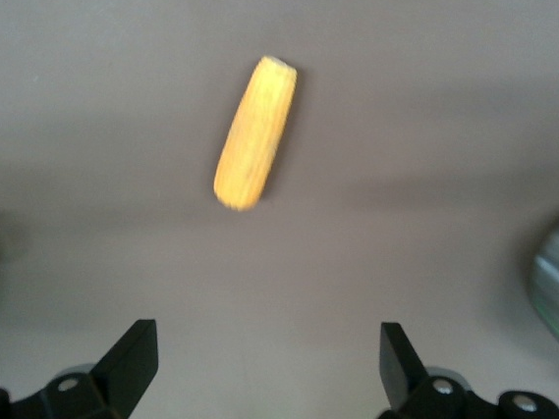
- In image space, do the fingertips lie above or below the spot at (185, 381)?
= above
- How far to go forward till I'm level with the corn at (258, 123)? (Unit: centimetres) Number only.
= 21.5
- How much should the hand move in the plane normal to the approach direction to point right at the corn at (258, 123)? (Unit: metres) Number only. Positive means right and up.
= (-0.024, 0.103)
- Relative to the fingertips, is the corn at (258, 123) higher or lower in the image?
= higher
